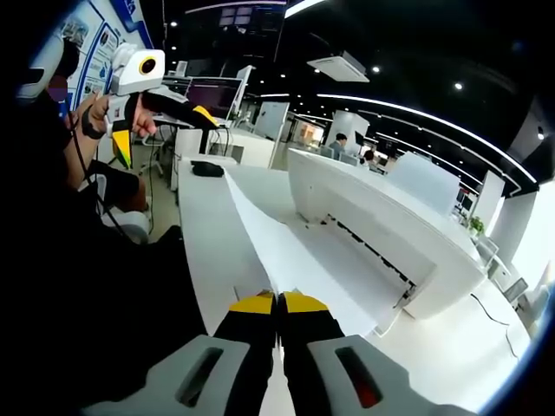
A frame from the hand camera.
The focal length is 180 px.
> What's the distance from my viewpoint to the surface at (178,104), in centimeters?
20.7 centimeters.
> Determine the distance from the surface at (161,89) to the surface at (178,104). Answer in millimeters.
46 millimeters.
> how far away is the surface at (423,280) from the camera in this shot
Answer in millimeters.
195 millimeters.
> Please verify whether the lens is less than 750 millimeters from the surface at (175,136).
No.
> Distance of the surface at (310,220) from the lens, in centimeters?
40.7 centimeters.
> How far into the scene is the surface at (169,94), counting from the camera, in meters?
0.202 meters.
